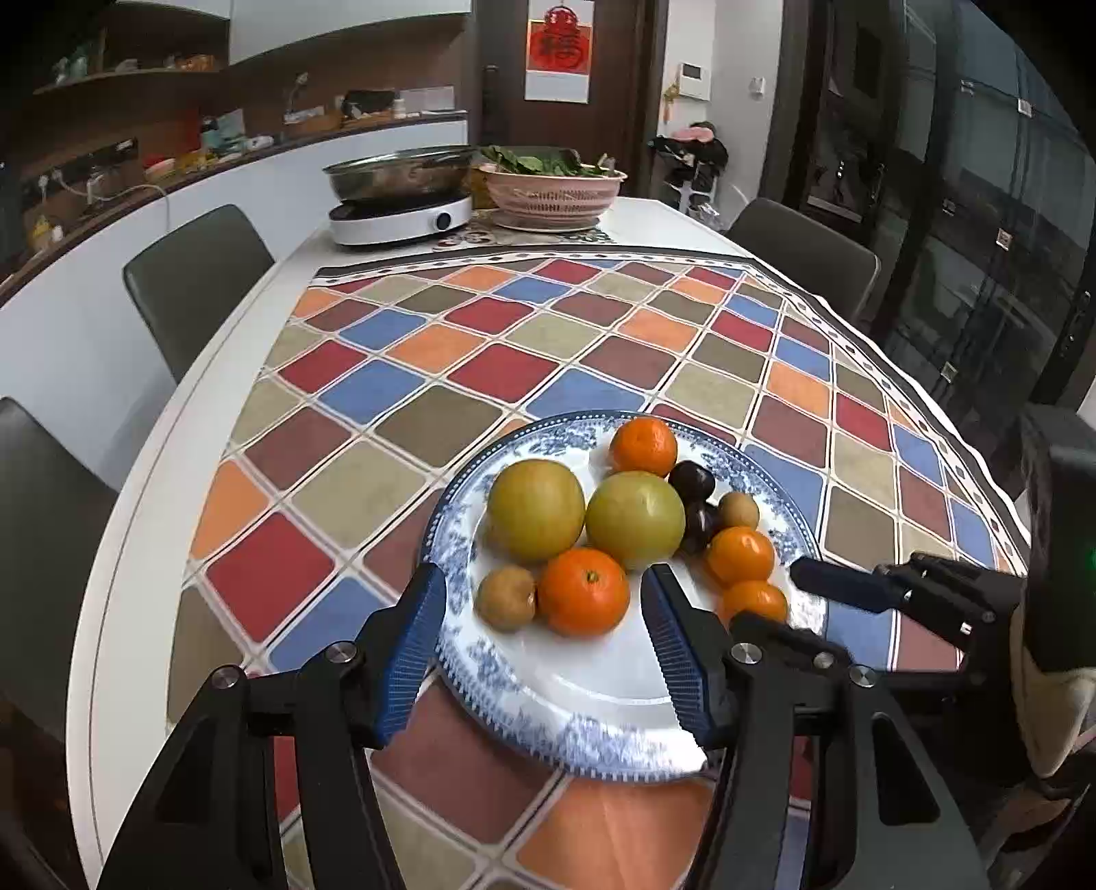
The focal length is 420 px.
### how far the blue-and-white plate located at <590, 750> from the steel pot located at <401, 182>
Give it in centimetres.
Roughly 66 cm.

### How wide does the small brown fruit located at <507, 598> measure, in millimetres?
The small brown fruit located at <507, 598>: about 26 mm.

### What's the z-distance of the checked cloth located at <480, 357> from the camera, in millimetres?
It's about 340 mm away.

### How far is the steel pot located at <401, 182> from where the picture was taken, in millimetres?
Close to 483 mm.

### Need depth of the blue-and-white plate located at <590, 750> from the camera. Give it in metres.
Maybe 0.14 m.

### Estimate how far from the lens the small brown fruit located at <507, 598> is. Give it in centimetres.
Close to 17 cm.

